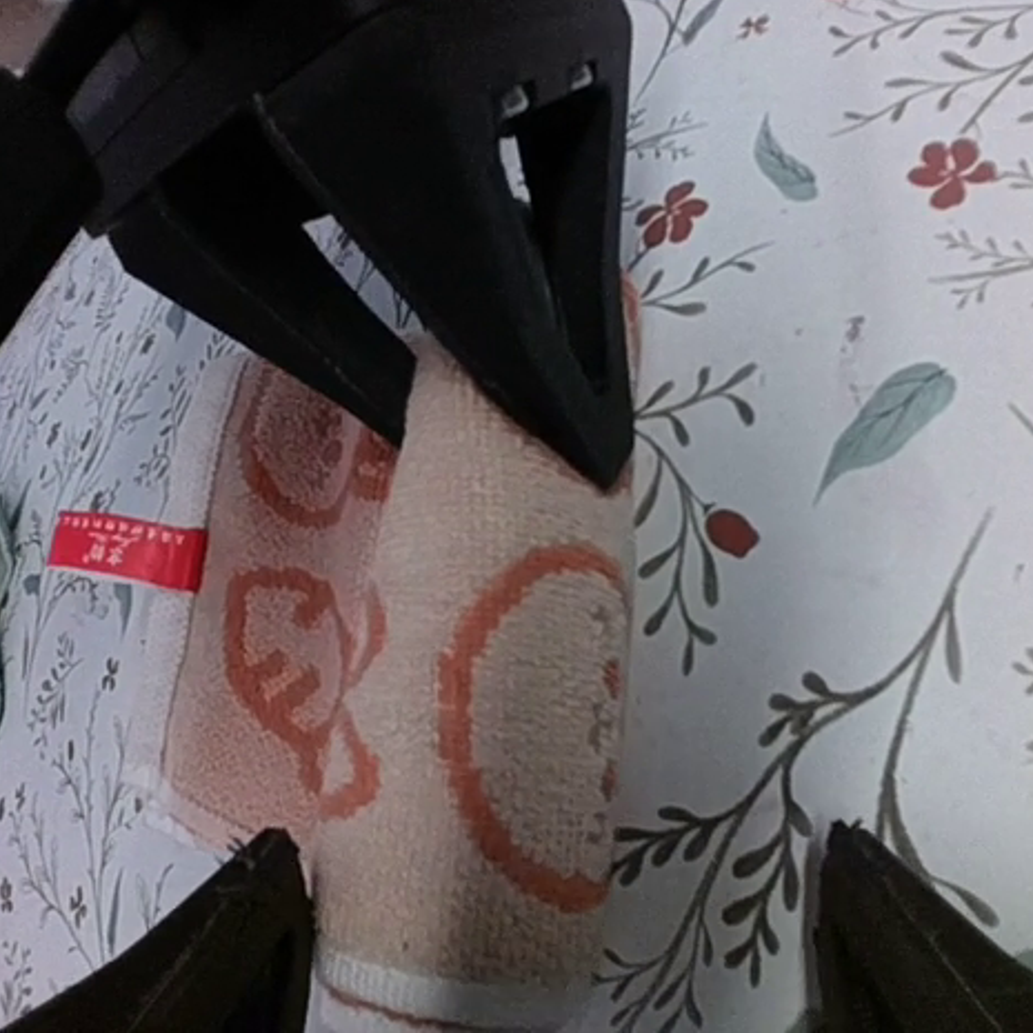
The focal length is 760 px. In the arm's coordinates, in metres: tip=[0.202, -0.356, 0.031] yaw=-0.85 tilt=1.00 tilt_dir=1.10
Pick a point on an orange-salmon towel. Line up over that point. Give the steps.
Orange-salmon towel: pixel (500, 700)
Going straight down, the gripper lands at: (563, 871)
Gap right in the picture ~ -0.001 m
Gap up in the picture ~ 0.023 m
Picture right, in the arm's axes = (cos(yaw), sin(yaw)) = (cos(-0.85), sin(-0.85)) = (0.660, -0.751)
Picture up, in the arm's axes = (-sin(yaw), cos(yaw)) = (0.751, 0.660)
Move = gap right * picture right + gap up * picture up = -0.001 * (0.660, -0.751) + 0.023 * (0.751, 0.660) = (0.017, 0.016) m
Goal = tip + move = (0.202, -0.356) + (0.017, 0.016) = (0.219, -0.340) m
Distance to move = sqrt(0.017**2 + 0.016**2) = 0.023 m
Lined up before moving (within 0.02 m)? 0.023 >= 0.02, so no
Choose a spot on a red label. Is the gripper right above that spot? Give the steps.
Red label: pixel (127, 549)
Going straight down, the gripper lands at: (563, 871)
Gap right in the picture ~ -0.124 m
Gap up in the picture ~ 0.068 m
Picture right, in the arm's axes = (cos(yaw), sin(yaw)) = (cos(-0.85), sin(-0.85)) = (0.660, -0.751)
Picture up, in the arm's axes = (-sin(yaw), cos(yaw)) = (0.751, 0.660)
Move = gap right * picture right + gap up * picture up = -0.124 * (0.660, -0.751) + 0.068 * (0.751, 0.660) = (-0.031, 0.138) m
Goal = tip + move = (0.202, -0.356) + (-0.031, 0.138) = (0.171, -0.218) m
Distance to move = sqrt((-0.031)**2 + 0.138**2) = 0.141 m
Lined up (within 0.02 m)? 0.141 >= 0.02, so no
